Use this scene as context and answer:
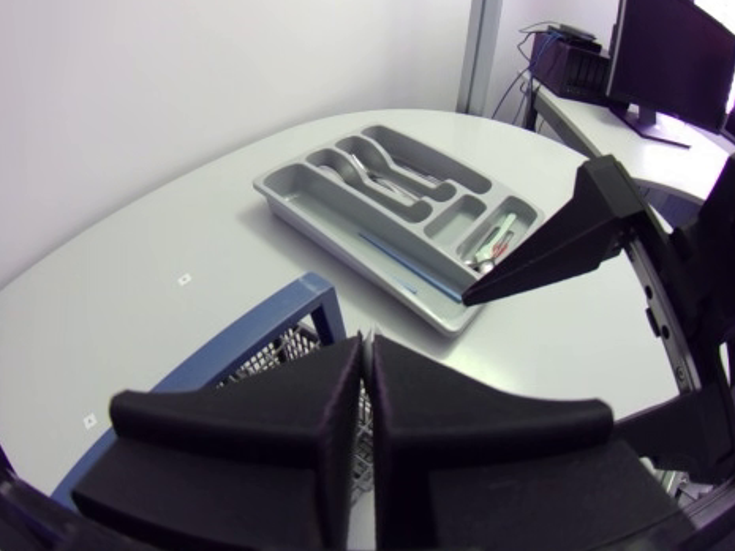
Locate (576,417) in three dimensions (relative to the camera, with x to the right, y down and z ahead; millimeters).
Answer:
(26, 18, 37)

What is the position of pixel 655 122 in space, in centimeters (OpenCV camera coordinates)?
(109.4, -55.6, 93.6)

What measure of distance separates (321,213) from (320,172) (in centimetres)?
6.3

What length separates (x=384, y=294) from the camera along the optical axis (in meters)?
0.438

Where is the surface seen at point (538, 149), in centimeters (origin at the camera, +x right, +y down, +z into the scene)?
(39.0, -28.3, 71.3)

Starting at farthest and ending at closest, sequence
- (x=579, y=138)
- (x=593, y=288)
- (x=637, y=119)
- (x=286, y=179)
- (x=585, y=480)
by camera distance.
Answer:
(x=637, y=119), (x=579, y=138), (x=286, y=179), (x=593, y=288), (x=585, y=480)

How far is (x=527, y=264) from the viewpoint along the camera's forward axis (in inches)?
5.35

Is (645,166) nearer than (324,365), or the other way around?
(324,365)

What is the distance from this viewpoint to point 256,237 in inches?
19.71

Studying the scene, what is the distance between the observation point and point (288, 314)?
0.161 m

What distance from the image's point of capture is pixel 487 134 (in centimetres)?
74.4

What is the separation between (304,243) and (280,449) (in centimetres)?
46.5

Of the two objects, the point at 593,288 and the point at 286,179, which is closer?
the point at 593,288

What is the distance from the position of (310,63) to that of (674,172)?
41.05 inches

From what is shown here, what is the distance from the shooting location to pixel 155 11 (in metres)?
0.392

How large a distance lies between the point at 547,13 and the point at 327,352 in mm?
1911

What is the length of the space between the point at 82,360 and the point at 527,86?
60.68 inches

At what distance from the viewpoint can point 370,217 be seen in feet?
1.592

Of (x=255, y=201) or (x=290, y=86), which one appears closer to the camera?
(x=255, y=201)

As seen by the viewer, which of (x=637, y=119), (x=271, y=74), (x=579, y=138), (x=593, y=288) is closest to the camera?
(x=593, y=288)

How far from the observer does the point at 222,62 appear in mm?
548

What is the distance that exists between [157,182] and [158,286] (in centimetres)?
28.6

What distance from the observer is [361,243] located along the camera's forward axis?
0.494 metres
